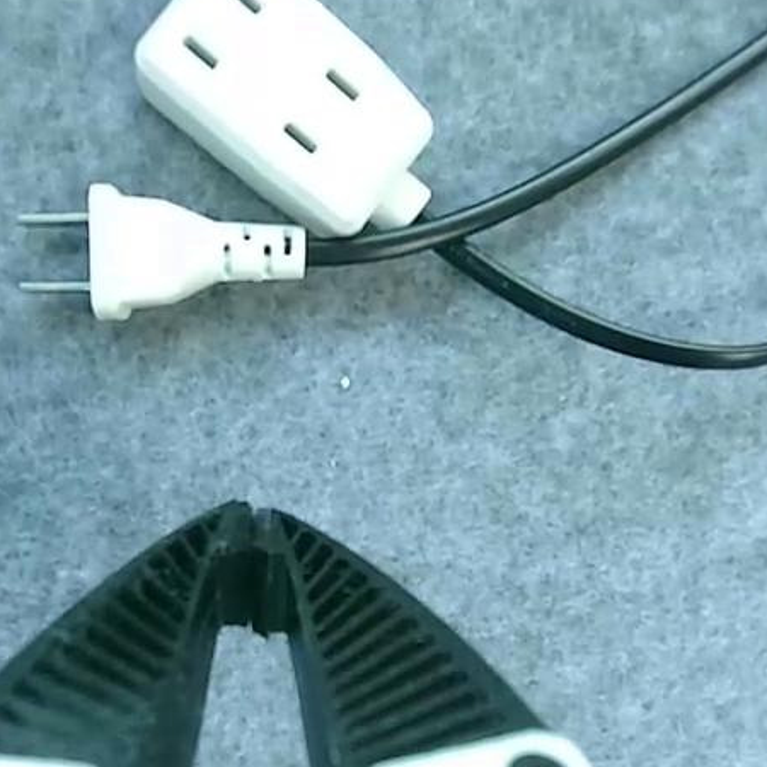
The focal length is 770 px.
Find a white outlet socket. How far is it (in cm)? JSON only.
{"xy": [282, 99], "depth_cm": 13.4}
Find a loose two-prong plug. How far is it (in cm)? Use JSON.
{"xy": [155, 259], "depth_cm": 13.8}
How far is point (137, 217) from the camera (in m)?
0.14
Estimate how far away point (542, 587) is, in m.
0.17
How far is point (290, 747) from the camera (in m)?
0.16
